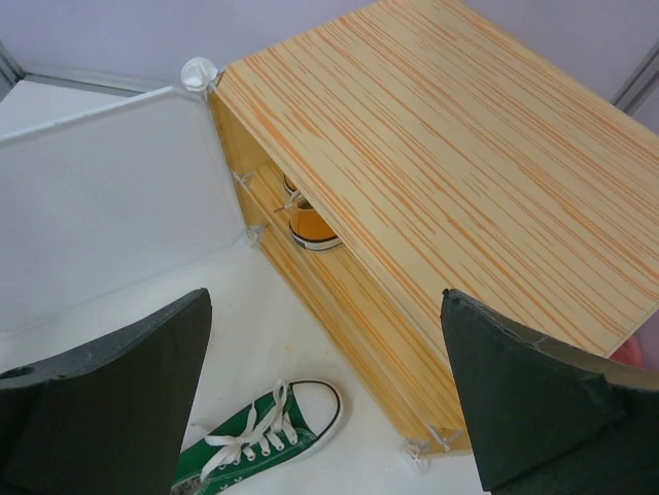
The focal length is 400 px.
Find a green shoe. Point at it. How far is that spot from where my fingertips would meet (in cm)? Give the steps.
Where the fingertips would meet: pixel (324, 294), depth ≈ 14.9 cm
Green shoe: pixel (291, 420), depth ≈ 49.3 cm
Ahead = object depth − fingertip depth = 49.3 − 14.9 = 34.4 cm
Right of the fingertips ≈ -4.4 cm
Down from the fingertips ≈ 19.4 cm
Total distance = √(ahead² + right² + down²) = √(34.4² + (-4.4)² + 19.4²) = 39.7 cm
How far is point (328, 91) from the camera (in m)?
0.38
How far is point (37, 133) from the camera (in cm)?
35.7
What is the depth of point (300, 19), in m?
0.65
